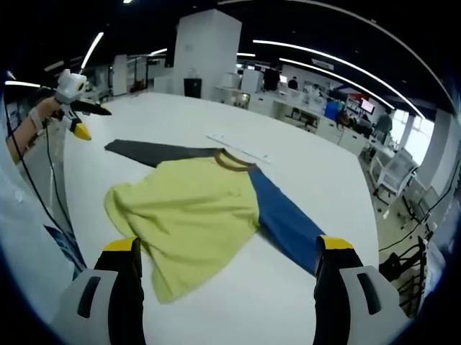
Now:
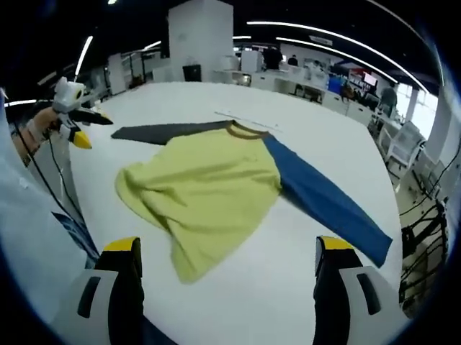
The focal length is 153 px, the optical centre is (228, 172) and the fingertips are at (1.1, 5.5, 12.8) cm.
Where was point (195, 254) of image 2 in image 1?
[173, 280]
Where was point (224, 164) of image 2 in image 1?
[207, 197]
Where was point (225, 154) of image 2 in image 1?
[210, 187]
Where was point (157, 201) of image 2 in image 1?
[141, 227]
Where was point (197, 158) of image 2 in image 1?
[183, 187]
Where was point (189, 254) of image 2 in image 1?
[168, 280]
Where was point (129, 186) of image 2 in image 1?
[117, 206]
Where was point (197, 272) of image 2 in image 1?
[173, 296]
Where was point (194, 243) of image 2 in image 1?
[172, 270]
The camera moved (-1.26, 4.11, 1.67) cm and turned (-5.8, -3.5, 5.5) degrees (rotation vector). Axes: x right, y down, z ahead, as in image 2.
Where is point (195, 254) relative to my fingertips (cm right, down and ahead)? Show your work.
Same point in image 1: (173, 280)
Lens distortion: too large to triangulate
Estimated depth ≈ 18.8 cm
Right of the camera ≈ -4.5 cm
Down from the camera ≈ 11.5 cm
Offset = (right, down, depth) − fingertips = (-4.5, 11.5, 18.8) − (1.1, 5.5, 12.8) = (-5.6, 6.0, 6.0) cm
Between the fingers? no
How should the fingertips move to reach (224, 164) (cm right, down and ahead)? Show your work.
Same point in image 1: (207, 197)
Lens distortion: small
Corrected for the turn = (207, 197) rotated by (5.8, 3.5, -5.5) degrees = (218, 183)
Parallax in y = 183 − 164 = 19 px
Pixels from centre = 183 − 172 = 11 px
Depth = (focal length × move down − pixels from centre × move ahead) ÷ parallax = (153 × 4.11 − 11 × 1.67) ÷ 19 = (628.83 − 18.37) ÷ 19 = 610.46 ÷ 19 = 32.1 cm
Right of the camera = (x − centre x) × depth ÷ focal length = (224 − 228) × 32.1 ÷ 153 = -0.8 cm
Down from the camera = (y − centre y) × depth ÷ focal length = (164 − 172) × 32.1 ÷ 153 = -1.7 cm
Offset = (right, down, depth) − fingertips = (-0.8, -1.7, 32.1) − (1.1, 5.5, 12.8) = (-1.9, -7.2, 19.3) cm
Between the fingers? no
